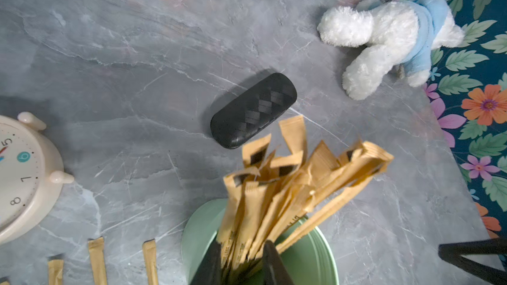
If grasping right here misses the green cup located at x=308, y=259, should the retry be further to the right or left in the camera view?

Right

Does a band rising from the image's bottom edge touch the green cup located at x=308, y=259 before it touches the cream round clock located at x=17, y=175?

Yes

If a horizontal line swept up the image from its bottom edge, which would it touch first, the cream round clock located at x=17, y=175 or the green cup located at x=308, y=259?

The green cup

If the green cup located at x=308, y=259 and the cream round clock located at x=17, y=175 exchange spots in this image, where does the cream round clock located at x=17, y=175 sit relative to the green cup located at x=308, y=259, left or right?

Right

